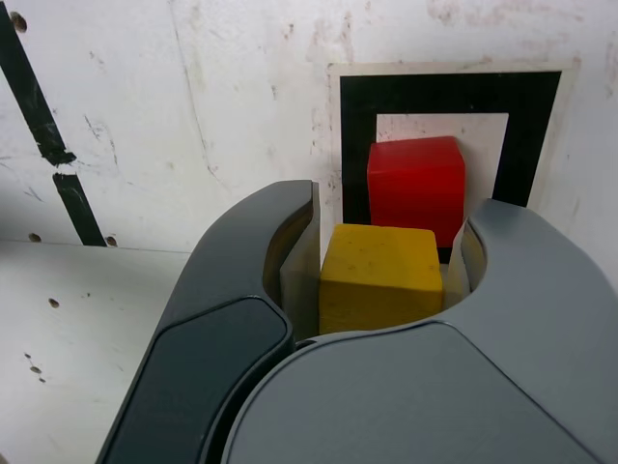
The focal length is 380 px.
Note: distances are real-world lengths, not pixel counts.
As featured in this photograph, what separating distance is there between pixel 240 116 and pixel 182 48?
0.136ft

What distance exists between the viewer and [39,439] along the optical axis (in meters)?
0.447

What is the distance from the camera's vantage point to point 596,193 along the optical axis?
0.179m

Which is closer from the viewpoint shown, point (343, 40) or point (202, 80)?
point (343, 40)

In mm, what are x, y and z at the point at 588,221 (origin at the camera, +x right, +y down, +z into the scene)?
(141, -5, 186)

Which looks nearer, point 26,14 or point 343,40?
point 343,40

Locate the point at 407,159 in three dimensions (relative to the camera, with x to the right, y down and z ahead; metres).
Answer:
(0.045, -0.032, 0.166)

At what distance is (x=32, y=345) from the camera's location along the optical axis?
34.8cm

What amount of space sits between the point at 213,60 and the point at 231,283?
0.143 metres

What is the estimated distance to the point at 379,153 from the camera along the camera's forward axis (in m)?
0.176

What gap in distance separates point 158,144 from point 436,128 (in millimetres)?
149

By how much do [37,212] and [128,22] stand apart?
0.509 feet

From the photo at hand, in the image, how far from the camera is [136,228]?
249 millimetres

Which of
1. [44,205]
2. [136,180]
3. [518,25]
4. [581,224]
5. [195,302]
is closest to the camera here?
[195,302]

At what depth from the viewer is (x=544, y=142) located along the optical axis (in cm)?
17.1

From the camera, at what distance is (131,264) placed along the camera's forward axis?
267 millimetres

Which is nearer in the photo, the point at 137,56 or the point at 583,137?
the point at 583,137

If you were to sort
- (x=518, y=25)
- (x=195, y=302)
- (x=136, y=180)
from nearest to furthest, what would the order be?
(x=195, y=302), (x=518, y=25), (x=136, y=180)

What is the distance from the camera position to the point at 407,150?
173 millimetres

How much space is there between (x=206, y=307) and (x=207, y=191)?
158 millimetres

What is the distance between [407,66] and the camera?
166mm

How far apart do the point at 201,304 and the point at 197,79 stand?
0.491ft

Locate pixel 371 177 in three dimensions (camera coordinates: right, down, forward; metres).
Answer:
(0.028, -0.024, 0.163)
